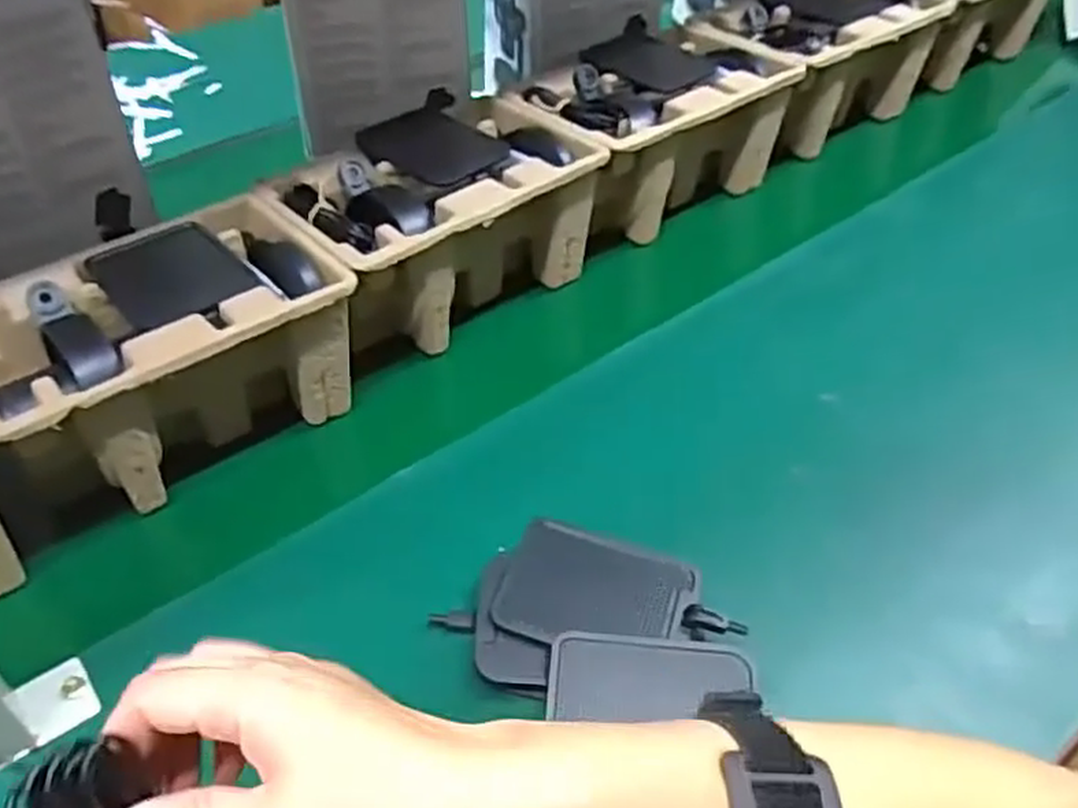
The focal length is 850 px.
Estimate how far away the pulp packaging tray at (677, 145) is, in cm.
73.5
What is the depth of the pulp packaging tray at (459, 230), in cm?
63.9
